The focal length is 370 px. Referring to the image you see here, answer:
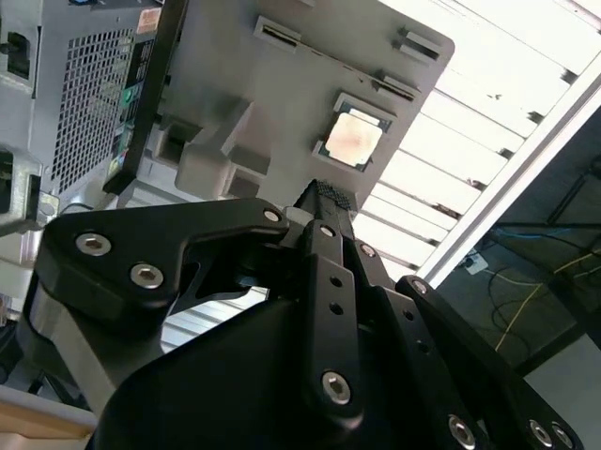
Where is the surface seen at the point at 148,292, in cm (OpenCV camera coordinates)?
(-2.8, 1.3, 7.0)

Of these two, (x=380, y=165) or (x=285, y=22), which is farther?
(x=380, y=165)

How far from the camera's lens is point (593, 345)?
1.484m

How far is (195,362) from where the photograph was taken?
2.57 inches

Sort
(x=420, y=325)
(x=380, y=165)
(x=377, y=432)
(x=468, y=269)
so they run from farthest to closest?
(x=468, y=269) → (x=380, y=165) → (x=420, y=325) → (x=377, y=432)

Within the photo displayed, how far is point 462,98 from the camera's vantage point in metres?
0.336

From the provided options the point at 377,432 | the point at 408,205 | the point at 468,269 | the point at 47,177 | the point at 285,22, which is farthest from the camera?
the point at 468,269

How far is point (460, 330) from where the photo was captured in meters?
0.108

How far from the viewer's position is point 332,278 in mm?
97

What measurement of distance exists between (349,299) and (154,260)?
0.152ft

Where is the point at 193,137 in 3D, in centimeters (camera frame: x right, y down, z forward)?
(-9.9, -8.0, 35.0)

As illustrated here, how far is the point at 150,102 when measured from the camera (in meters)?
0.334

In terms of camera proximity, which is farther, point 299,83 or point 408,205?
point 408,205

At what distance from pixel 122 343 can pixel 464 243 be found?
410mm

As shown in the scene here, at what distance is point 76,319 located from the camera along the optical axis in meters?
0.070

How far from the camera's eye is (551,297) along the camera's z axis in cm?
149.3

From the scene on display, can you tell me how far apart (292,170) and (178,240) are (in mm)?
292

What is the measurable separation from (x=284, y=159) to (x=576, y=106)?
0.893 ft

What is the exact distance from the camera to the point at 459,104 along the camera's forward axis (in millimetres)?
339

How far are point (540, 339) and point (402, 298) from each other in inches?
75.68

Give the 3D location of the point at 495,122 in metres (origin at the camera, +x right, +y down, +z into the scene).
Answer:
(0.184, -0.094, 0.347)

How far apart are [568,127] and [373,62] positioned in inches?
7.70

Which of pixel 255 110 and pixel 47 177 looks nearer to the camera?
pixel 47 177
